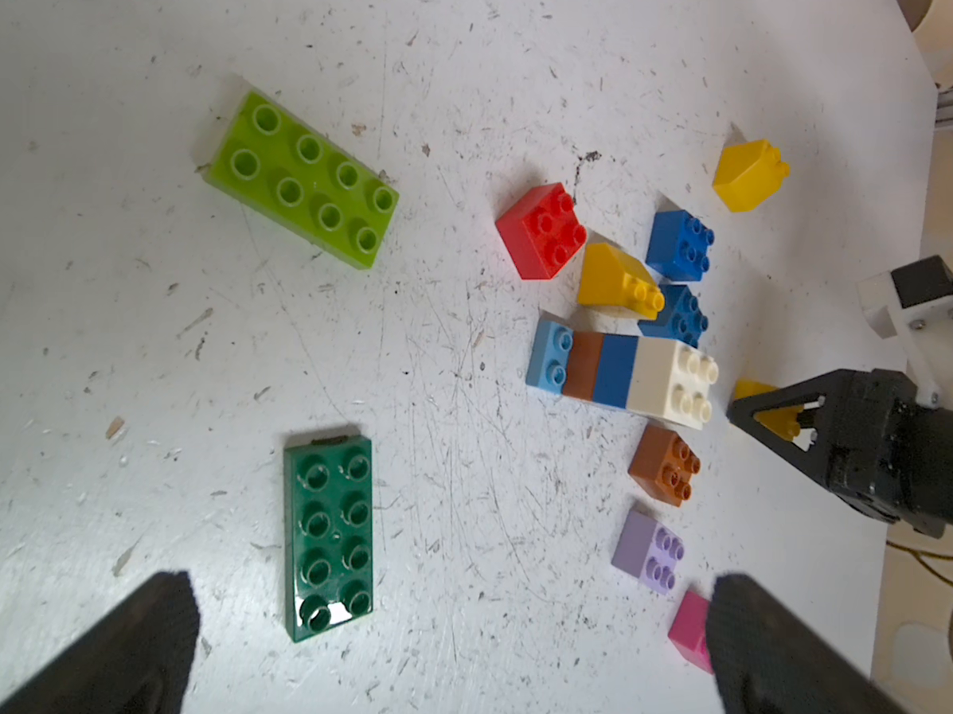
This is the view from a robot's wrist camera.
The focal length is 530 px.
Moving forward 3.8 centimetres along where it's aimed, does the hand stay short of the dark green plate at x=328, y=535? Yes
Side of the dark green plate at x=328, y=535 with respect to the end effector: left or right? Left
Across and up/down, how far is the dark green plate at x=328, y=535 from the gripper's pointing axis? 4.5 centimetres to the left, 7.1 centimetres down
